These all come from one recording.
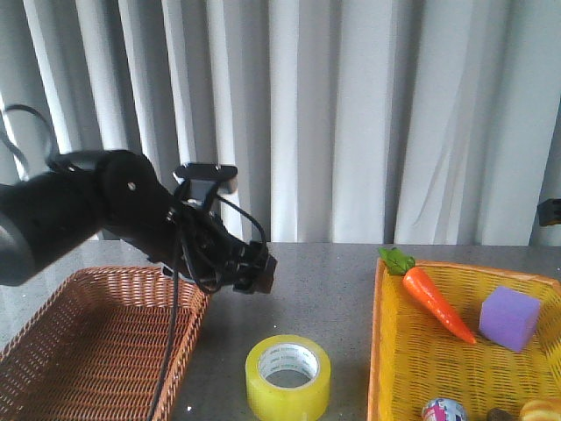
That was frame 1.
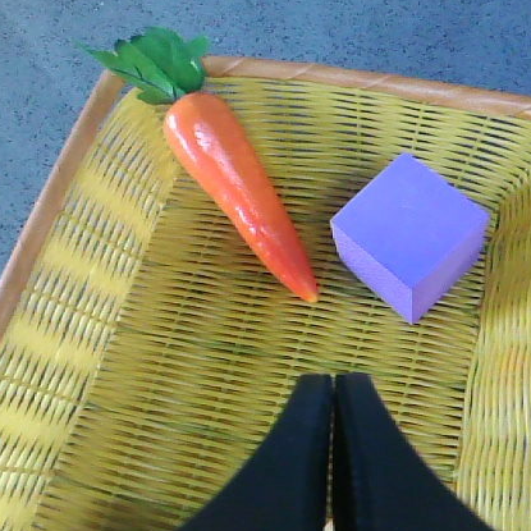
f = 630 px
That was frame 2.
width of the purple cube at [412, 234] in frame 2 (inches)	3.0
